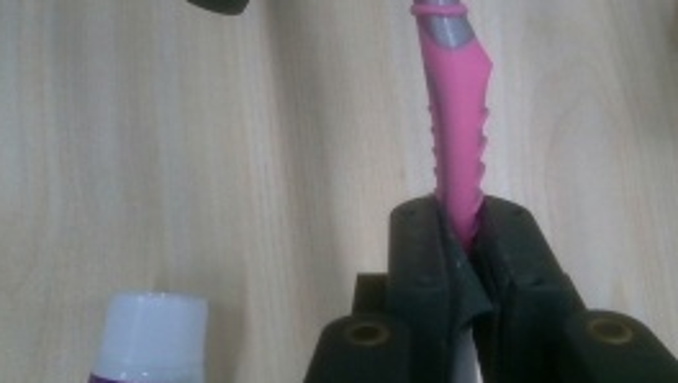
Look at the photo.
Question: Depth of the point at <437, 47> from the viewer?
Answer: 3.0 in

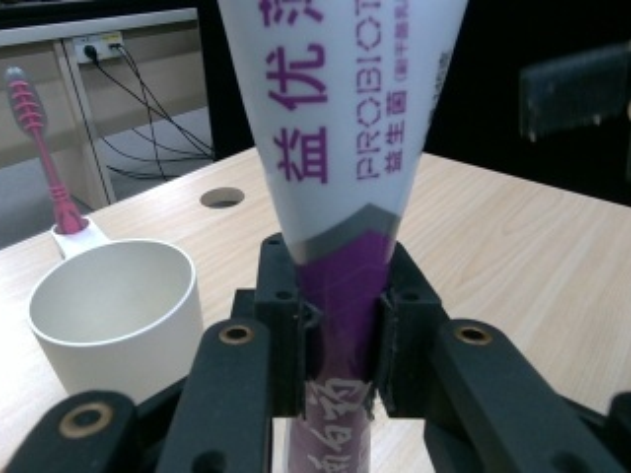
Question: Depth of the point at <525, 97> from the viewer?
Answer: 6.4 in

